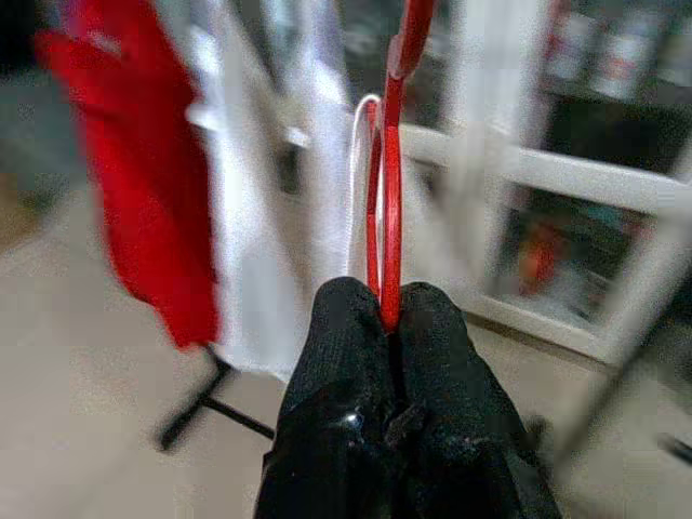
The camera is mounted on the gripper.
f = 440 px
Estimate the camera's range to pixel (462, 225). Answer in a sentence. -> It's roughly 93.9 cm from the lens.
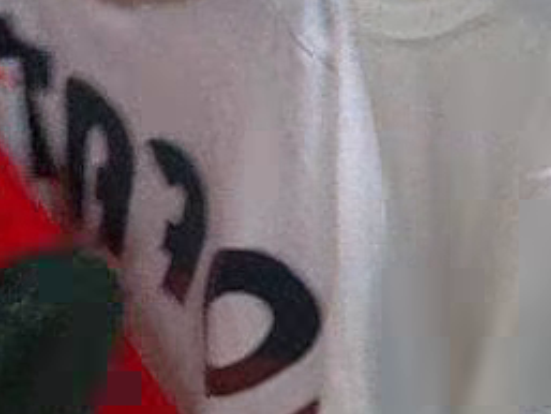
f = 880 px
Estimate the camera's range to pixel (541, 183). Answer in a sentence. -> It's roughly 40.9 cm from the lens.
